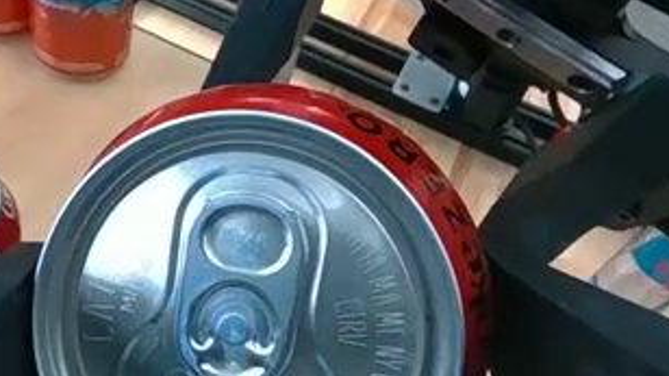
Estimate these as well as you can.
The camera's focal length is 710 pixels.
Q: Tell me the depth offset from the surface at [255, 114] to the surface at [581, 168]. Report lengths in inches. Answer in JSON.
A: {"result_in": 2.6}
Q: Of the surface at [292, 281] and the surface at [654, 196], which has the smaller depth? Answer in JSON.
A: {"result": "surface at [292, 281]"}
Q: am i right that the surface at [565, 340] is further from camera than the surface at [565, 44]
Answer in JSON.
A: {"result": false}
Q: How far does the camera sit from the surface at [318, 279]? Report lengths in inches. Answer in JSON.
A: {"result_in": 3.5}
Q: From the surface at [255, 114], how far is the surface at [654, 196]? Report lengths in inches. Answer in JSON.
A: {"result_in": 4.5}
